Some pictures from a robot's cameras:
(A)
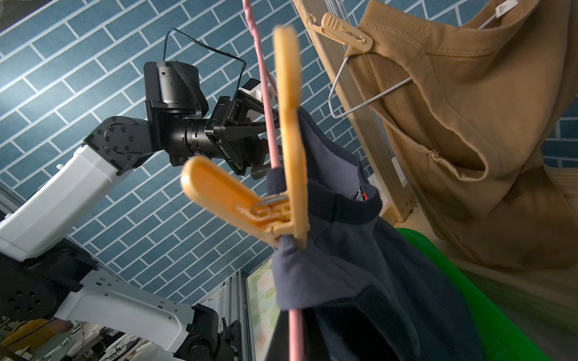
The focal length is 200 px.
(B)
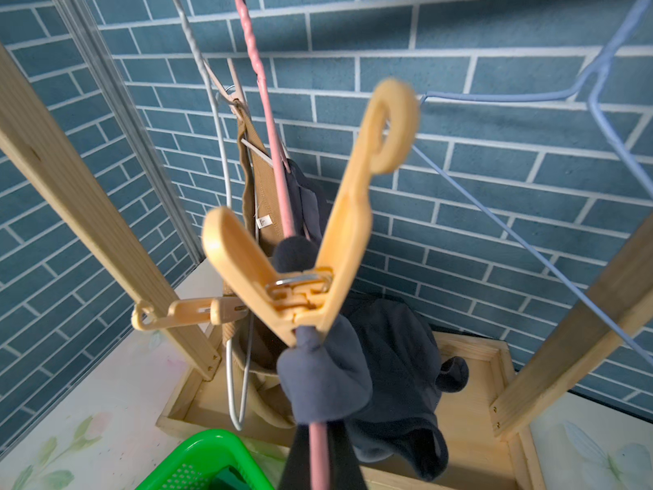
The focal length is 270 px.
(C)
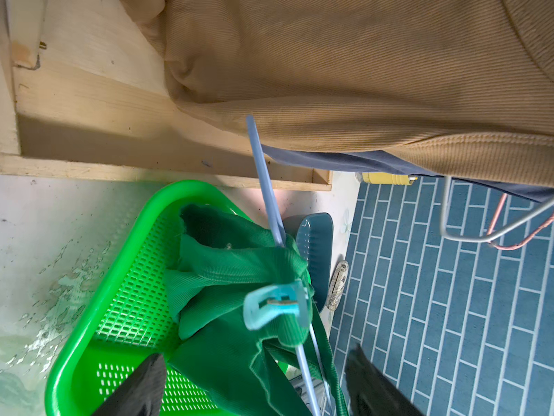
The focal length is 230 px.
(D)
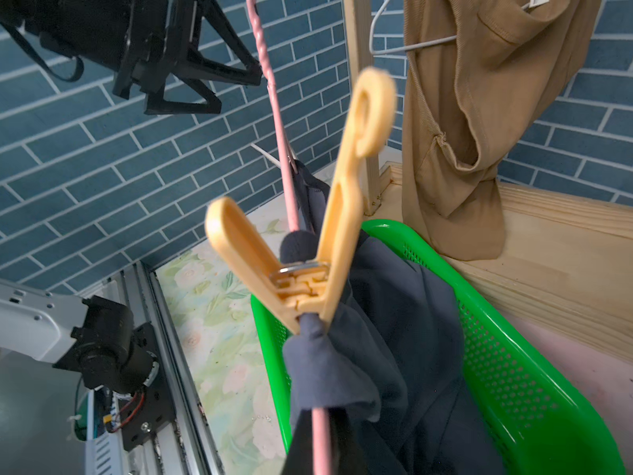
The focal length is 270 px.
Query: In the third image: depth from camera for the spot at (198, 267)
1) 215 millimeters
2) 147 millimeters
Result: 1
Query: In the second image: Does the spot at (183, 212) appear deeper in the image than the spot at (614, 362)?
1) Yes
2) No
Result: 1
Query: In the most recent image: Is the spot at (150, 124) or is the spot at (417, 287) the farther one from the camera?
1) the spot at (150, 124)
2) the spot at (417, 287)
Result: 1
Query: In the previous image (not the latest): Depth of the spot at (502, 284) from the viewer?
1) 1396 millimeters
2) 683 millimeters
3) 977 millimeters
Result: 2
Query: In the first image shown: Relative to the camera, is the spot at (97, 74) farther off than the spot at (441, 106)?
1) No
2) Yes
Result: 2
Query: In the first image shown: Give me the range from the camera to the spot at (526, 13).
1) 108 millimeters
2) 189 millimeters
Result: 2
